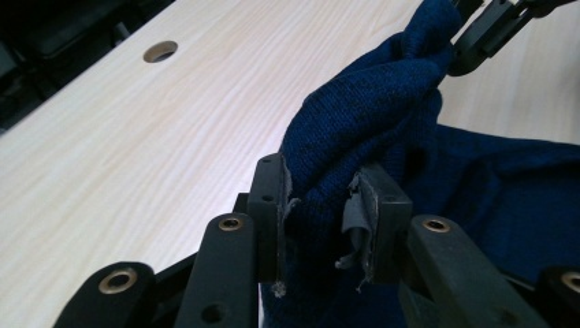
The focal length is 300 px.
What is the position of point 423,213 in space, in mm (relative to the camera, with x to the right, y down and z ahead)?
(92, 34, 204)

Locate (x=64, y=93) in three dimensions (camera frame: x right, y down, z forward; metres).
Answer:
(-0.296, -0.093, 0.387)

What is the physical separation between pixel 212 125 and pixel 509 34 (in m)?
0.25

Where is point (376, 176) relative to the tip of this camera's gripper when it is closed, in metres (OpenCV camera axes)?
(0.017, -0.004, -0.023)

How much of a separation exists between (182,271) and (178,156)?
238mm

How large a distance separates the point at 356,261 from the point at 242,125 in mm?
227

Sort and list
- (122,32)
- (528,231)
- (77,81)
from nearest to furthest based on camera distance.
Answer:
1. (528,231)
2. (77,81)
3. (122,32)

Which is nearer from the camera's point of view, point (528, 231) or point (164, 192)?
point (528, 231)

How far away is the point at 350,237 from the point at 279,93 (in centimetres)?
24.8

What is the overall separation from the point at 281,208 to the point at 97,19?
4.275 ft

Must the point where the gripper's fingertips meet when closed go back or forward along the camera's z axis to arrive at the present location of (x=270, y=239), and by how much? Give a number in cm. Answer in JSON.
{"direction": "back", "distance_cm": 3.6}

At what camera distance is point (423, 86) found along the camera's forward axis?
9.7cm

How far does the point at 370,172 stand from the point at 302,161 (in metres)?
0.02

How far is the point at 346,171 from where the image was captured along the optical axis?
9.7 centimetres

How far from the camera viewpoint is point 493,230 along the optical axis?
0.20m

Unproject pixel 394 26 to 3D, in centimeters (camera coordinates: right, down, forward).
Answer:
(12.3, -16.3, 34.9)

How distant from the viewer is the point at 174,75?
367 mm

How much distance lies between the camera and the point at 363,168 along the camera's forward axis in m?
0.10

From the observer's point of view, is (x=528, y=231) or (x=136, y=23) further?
(x=136, y=23)

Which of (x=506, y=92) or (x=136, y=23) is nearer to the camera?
(x=506, y=92)

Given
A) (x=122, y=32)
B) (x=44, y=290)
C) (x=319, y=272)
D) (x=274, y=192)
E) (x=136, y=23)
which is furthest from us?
(x=122, y=32)

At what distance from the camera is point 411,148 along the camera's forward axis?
13.6cm

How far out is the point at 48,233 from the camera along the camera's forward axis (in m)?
0.26

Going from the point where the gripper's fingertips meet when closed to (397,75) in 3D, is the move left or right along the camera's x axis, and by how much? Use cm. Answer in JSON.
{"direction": "right", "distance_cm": 2.5}

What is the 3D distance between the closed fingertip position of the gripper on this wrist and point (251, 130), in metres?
0.19

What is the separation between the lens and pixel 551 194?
0.20 m

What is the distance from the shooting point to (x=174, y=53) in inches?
15.64
